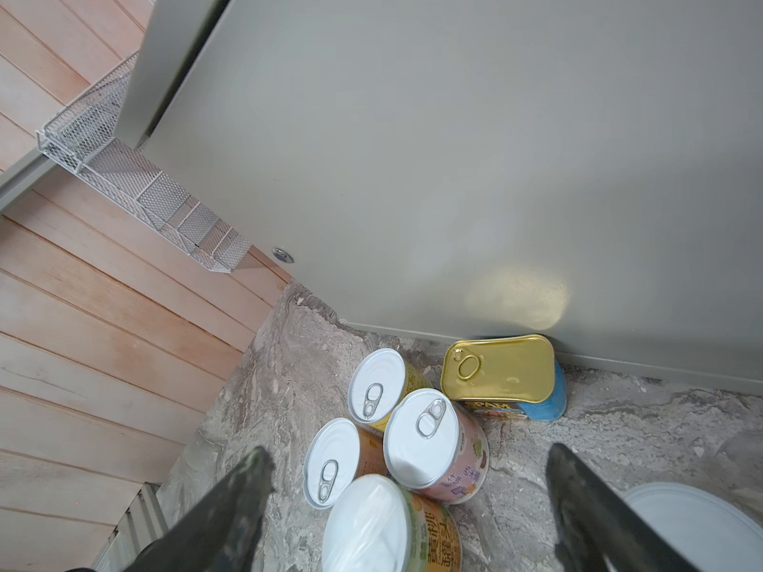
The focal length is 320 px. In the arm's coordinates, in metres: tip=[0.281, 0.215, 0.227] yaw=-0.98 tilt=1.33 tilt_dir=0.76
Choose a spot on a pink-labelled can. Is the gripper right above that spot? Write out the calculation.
Pink-labelled can: at (435, 442)
Going straight down, the gripper lands at: (581, 558)
Offset right in the image ≈ -0.075 m
Offset up in the image ≈ 0.070 m
Image right, in the arm's axes = (cos(yaw), sin(yaw)) = (cos(-0.98), sin(-0.98)) = (0.557, -0.830)
Image up, in the arm's axes = (-sin(yaw), cos(yaw)) = (0.830, 0.557)
Move = offset right * image right + offset up * image up = -0.075 * (0.557, -0.830) + 0.070 * (0.830, 0.557) = (0.016, 0.101) m
Target = tip + move = (0.281, 0.215) + (0.016, 0.101) = (0.297, 0.316) m
Length of the move = sqrt(0.016^2 + 0.101^2) = 0.102 m
Lined up (within 0.02 m)? 0.102 >= 0.02, so no
